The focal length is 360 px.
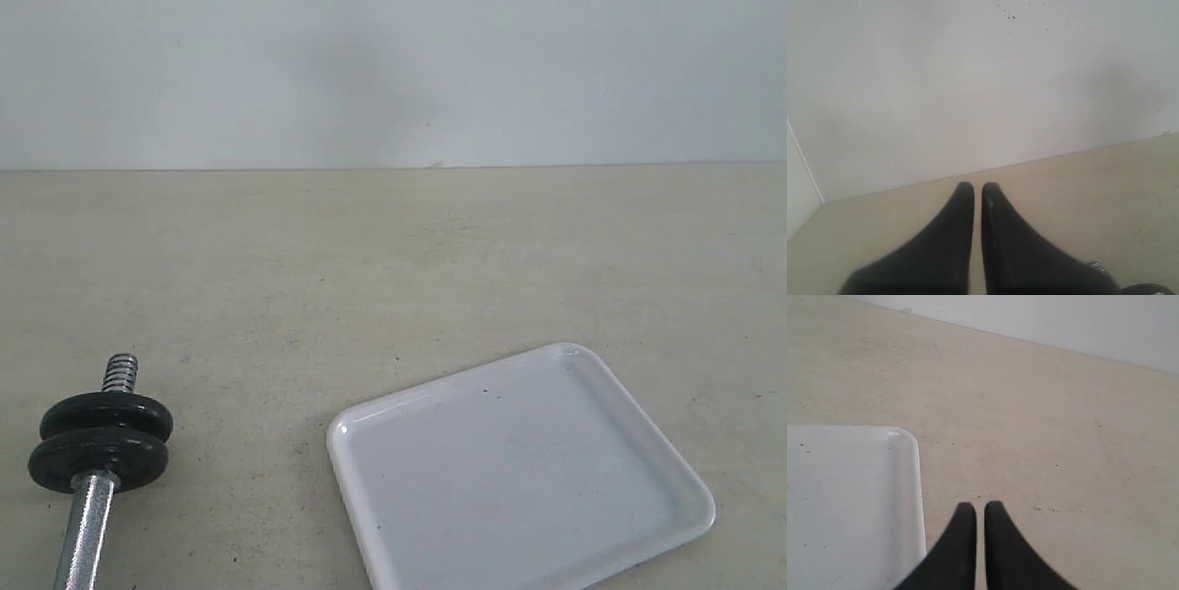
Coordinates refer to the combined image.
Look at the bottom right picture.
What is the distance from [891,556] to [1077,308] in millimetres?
516

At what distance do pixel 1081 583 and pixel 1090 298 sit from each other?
0.479m

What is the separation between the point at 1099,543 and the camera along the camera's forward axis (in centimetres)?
33.1

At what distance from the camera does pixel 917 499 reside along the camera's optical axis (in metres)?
0.319

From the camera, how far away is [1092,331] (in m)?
0.636

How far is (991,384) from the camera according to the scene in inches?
20.31

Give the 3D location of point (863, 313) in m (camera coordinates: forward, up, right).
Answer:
(0.626, 0.227, -0.211)

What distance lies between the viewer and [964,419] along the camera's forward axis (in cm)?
43.9

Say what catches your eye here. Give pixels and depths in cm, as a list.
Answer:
- tray [825,511]: 30.4 cm

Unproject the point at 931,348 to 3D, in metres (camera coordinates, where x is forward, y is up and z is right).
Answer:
(0.568, 0.150, -0.083)

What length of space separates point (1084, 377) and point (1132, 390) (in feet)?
0.263

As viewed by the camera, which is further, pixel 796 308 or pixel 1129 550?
pixel 796 308

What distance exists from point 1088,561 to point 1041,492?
0.080m

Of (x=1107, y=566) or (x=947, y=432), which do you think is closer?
(x=1107, y=566)

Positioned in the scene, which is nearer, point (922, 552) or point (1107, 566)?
point (922, 552)

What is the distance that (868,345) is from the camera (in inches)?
21.13

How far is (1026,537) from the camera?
322mm

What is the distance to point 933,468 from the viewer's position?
36.6 centimetres
